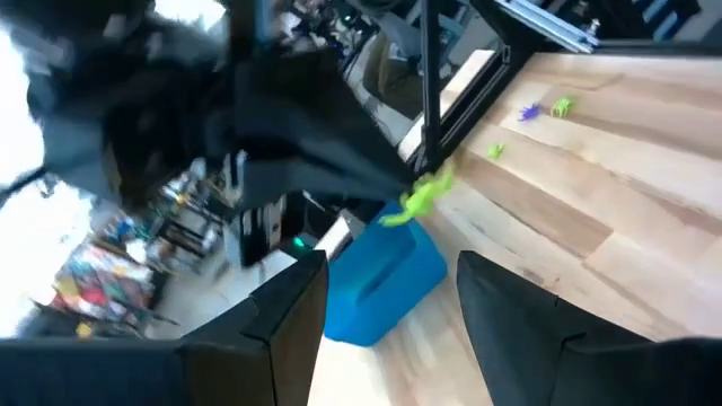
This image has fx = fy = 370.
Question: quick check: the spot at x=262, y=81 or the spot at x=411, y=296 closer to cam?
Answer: the spot at x=262, y=81

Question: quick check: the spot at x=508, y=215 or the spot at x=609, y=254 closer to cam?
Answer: the spot at x=609, y=254

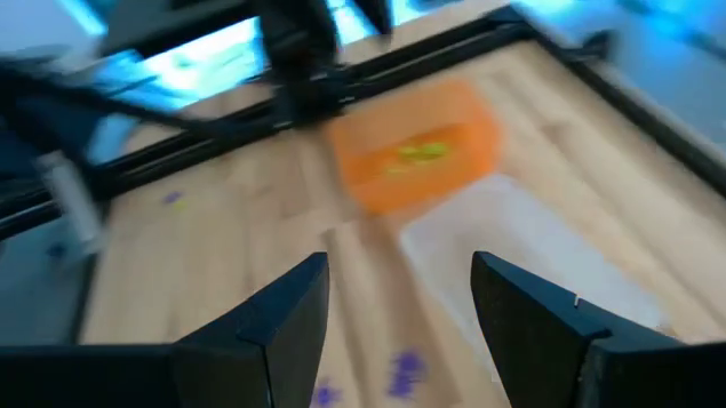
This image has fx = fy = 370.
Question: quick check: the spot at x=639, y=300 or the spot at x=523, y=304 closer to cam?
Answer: the spot at x=523, y=304

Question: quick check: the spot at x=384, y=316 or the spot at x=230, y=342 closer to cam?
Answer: the spot at x=230, y=342

